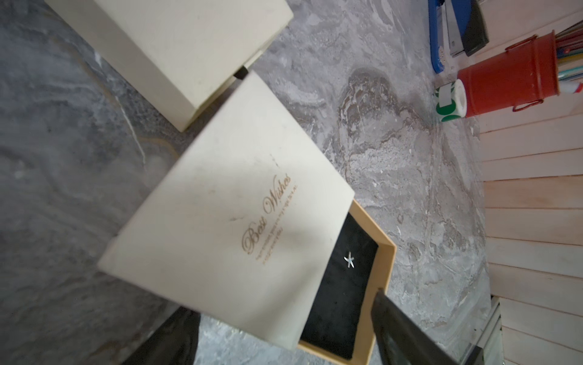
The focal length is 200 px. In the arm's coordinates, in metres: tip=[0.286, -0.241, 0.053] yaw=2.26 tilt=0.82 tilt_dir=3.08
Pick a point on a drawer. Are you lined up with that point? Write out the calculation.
Drawer: pixel (383, 268)
Where the gripper would land if it went straight down: (285, 301)
Gap right in the image ≈ 0.101 m
Gap up in the image ≈ -0.004 m
Image right, in the arm's axes = (cos(yaw), sin(yaw)) = (cos(2.26), sin(2.26)) = (-0.636, 0.772)
Image up, in the arm's axes = (-sin(yaw), cos(yaw)) = (-0.772, -0.636)
Move = gap right × image right + gap up × image up = 0.101 × (-0.636, 0.772) + (-0.004) × (-0.772, -0.636) = (-0.061, 0.081) m
Goal = tip + move = (0.286, -0.241) + (-0.061, 0.081) = (0.225, -0.160) m
Distance to move = √((-0.061)² + 0.081²) = 0.101 m
Lined up (within 0.02 m)? 0.101 ≥ 0.02, so no
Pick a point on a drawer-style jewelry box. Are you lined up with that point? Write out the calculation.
Drawer-style jewelry box: pixel (220, 206)
Where the gripper would land if it went straight down: (285, 301)
Gap right in the image ≈ -0.032 m
Gap up in the image ≈ 0.042 m
Image right, in the arm's axes = (cos(yaw), sin(yaw)) = (cos(2.26), sin(2.26)) = (-0.636, 0.772)
Image up, in the arm's axes = (-sin(yaw), cos(yaw)) = (-0.772, -0.636)
Move = gap right × image right + gap up × image up = -0.032 × (-0.636, 0.772) + 0.042 × (-0.772, -0.636) = (-0.012, -0.051) m
Goal = tip + move = (0.286, -0.241) + (-0.012, -0.051) = (0.274, -0.292) m
Distance to move = √((-0.012)² + (-0.051)²) = 0.052 m
Lined up (within 0.02 m)? 0.052 ≥ 0.02, so no
